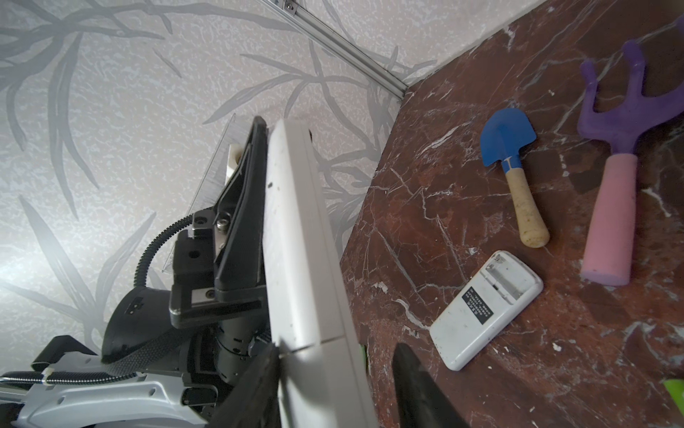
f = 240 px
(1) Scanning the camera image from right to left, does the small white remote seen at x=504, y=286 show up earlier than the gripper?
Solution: Yes
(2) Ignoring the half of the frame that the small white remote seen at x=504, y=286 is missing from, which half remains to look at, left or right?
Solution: Right
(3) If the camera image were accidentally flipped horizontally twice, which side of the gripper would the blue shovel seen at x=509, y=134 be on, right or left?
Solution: Right
